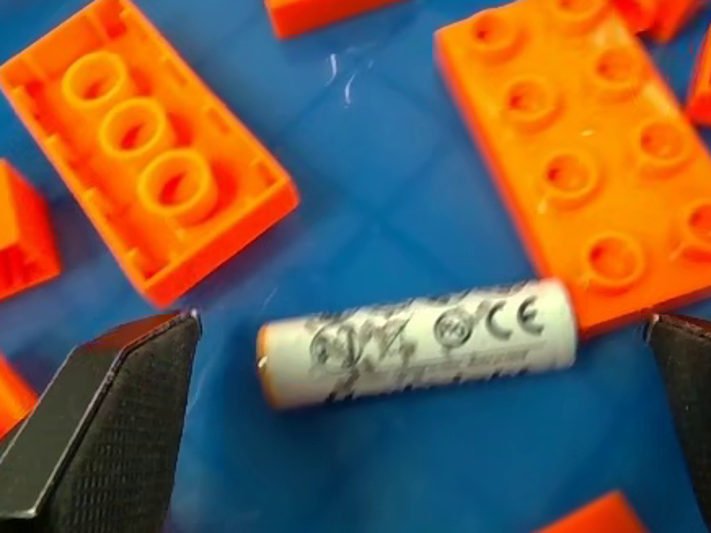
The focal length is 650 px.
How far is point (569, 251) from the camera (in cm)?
9.9
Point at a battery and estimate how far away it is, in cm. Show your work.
Pixel: (415, 338)
Edges: (258, 366), (576, 320)
Span in the image = √((576 − 258)² + (366 − 320)²) = 321 px
Real span ≈ 4.8 cm
Distance from the camera = focal length × real span ÷ span in the image = 650 × 4.8 ÷ 321 = 9.7 cm
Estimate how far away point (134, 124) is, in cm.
11.6
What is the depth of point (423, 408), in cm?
10.3
